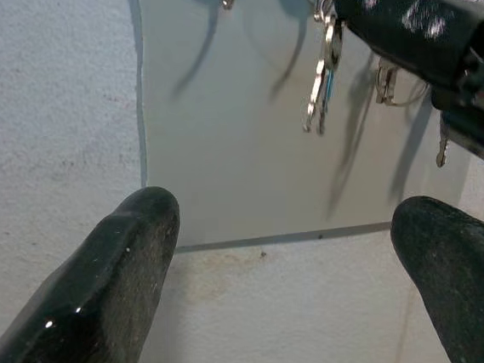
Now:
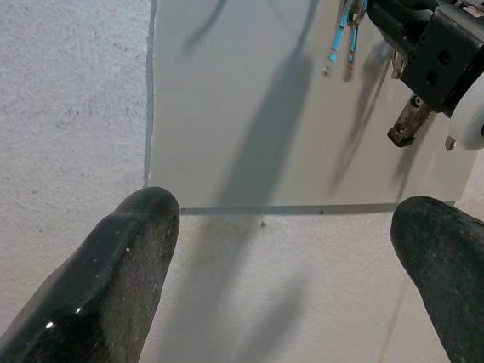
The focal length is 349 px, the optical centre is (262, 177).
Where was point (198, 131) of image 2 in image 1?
[192, 170]
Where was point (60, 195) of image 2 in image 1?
[60, 245]
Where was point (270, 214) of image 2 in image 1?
[269, 244]
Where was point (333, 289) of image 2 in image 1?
[338, 311]
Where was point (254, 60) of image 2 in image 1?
[242, 98]
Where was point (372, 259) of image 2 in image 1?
[374, 278]
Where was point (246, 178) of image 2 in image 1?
[242, 211]
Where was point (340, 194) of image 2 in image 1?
[337, 217]
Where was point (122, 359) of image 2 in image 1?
on the gripper
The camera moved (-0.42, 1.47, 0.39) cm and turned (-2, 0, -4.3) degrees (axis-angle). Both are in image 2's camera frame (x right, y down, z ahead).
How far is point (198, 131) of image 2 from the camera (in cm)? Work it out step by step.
Same point in image 1: (192, 170)
Lens distortion: small
Corrected for the turn = (192, 170) rotated by (2, 0, 4.3) degrees = (193, 153)
Disparity in y = 153 - 131 = 22 px
Pixels from centre = 153 - 177 = -24 px
Depth = (focal length · move down - pixels from centre · move ahead) / disparity = (349 · 1.47 - (-24) · 0.39) / 22 = (513.03 - (-9.36)) / 22 = 522.39 / 22 = 23.7 cm
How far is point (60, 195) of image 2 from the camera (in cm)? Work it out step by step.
Same point in image 1: (60, 245)
Lens distortion: small
Corrected for the turn = (60, 245) rotated by (2, 0, 4.3) degrees = (57, 217)
Disparity in y = 217 - 195 = 22 px
Pixels from centre = 217 - 177 = 40 px
Depth = (focal length · move down - pixels from centre · move ahead) / disparity = (349 · 1.47 - 40 · 0.39) / 22 = (513.03 - 15.6) / 22 = 497.43 / 22 = 22.6 cm
